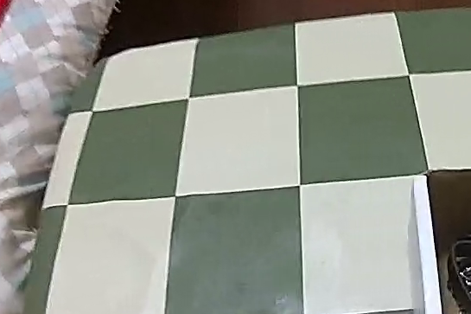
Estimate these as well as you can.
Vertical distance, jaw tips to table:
12.4cm
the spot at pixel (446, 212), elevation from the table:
4.2cm
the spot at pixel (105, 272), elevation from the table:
0.0cm
